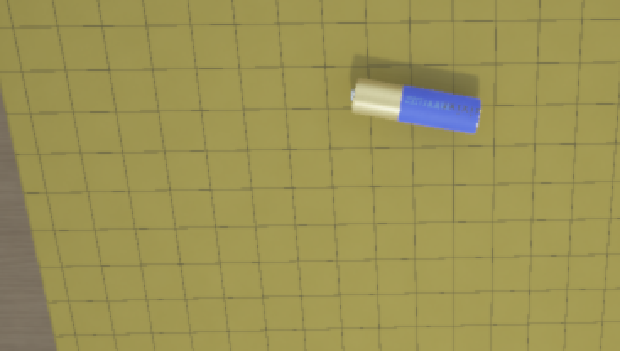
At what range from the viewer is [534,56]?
0.276m

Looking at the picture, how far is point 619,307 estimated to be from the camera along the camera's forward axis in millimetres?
305

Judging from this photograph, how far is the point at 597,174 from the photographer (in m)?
0.288

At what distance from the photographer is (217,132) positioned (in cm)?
30.6

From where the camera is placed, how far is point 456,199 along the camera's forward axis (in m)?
0.300

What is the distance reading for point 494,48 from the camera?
0.278 m

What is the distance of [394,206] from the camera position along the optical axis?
30.5 cm

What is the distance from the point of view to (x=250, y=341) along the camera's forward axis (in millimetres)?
336

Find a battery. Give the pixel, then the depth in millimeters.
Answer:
(416, 105), 276 millimeters
